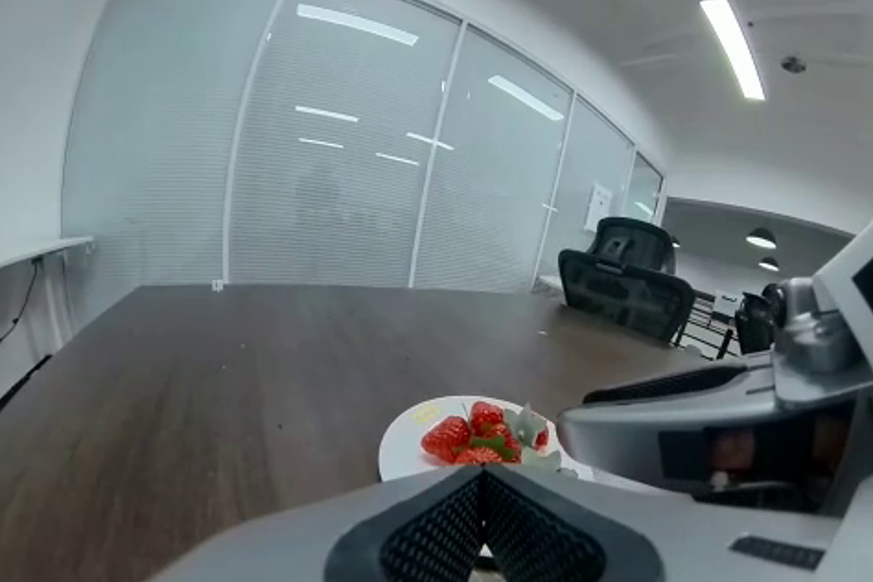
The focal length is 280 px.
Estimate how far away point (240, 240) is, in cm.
118.8
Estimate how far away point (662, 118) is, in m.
2.529
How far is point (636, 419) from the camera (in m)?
0.096
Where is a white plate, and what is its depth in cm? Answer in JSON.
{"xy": [398, 457], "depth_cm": 17.4}
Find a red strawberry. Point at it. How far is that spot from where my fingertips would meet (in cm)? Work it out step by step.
Where the fingertips would meet: at (496, 449), depth ≈ 11.0 cm
Red strawberry: at (444, 437), depth ≈ 17.8 cm
Ahead = object depth - fingertip depth = 17.8 - 11.0 = 6.8 cm
Right of the fingertips ≈ -3.0 cm
Down from the fingertips ≈ 2.5 cm
Straight-line distance = √(ahead² + right² + down²) = √(6.8² + (-3.0)² + 2.5²) = 7.8 cm
